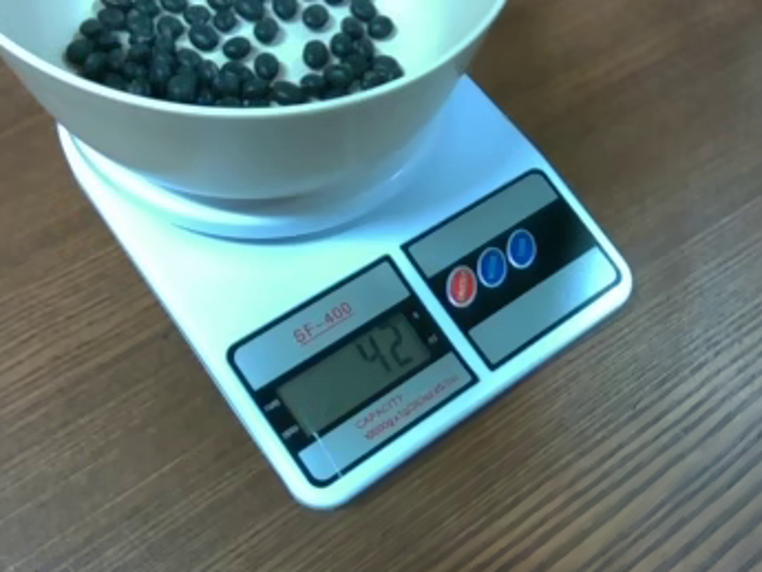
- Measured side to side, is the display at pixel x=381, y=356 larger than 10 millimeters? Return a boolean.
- true
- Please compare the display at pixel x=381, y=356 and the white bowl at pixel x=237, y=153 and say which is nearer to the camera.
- the white bowl
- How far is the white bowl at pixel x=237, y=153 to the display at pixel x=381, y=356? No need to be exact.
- 9 centimeters
